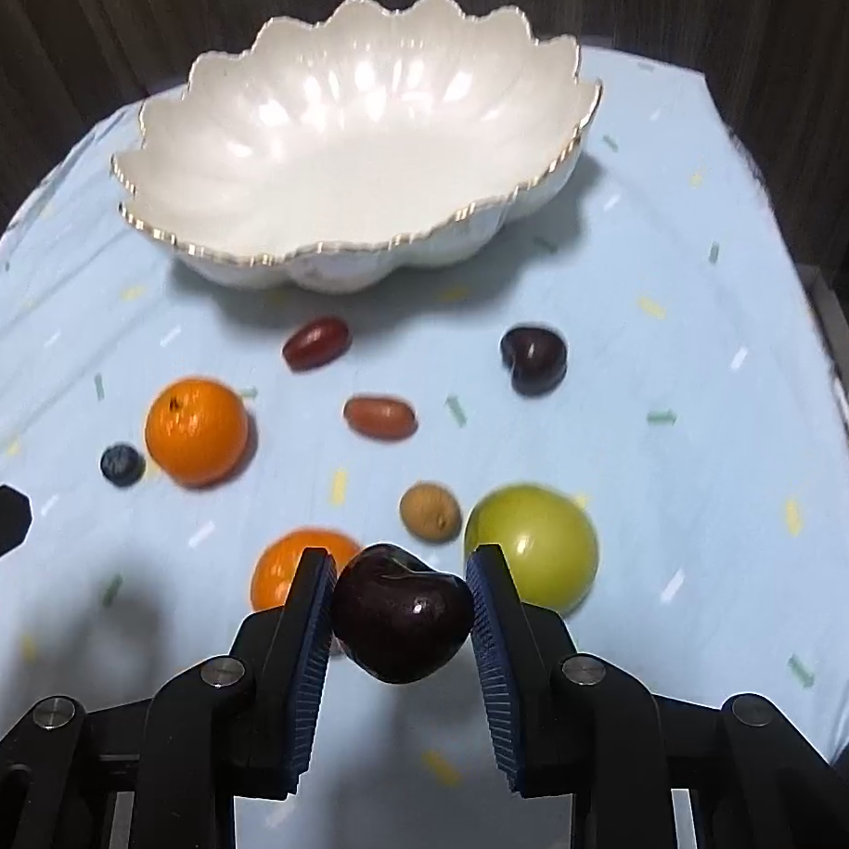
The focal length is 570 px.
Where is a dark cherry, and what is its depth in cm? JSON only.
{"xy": [399, 618], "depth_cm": 10.3}
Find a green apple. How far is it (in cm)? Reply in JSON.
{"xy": [548, 538], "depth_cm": 17.4}
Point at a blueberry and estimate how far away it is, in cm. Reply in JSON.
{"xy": [121, 463], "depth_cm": 24.9}
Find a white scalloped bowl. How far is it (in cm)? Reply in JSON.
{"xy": [357, 145], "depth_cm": 35.8}
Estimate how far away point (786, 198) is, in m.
0.64
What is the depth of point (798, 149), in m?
0.57
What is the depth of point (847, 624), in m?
0.17
